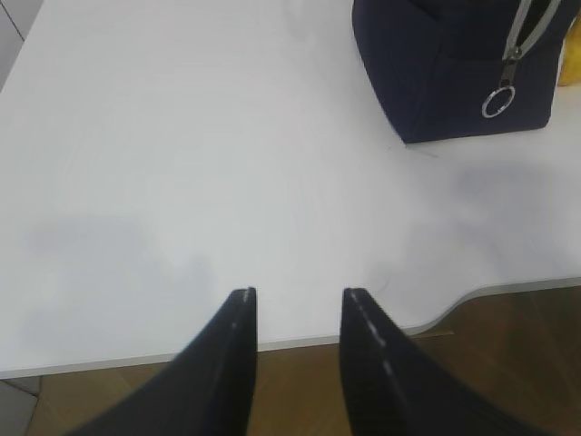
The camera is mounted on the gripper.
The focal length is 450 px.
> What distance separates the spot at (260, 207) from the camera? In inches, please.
12.9 in
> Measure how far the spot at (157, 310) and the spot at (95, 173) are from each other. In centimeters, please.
12.8 cm
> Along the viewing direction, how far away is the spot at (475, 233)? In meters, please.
0.307 m
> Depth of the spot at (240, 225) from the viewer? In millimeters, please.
320 mm
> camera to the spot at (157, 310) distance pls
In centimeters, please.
29.3 cm
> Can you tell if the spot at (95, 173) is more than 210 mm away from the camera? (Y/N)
Y
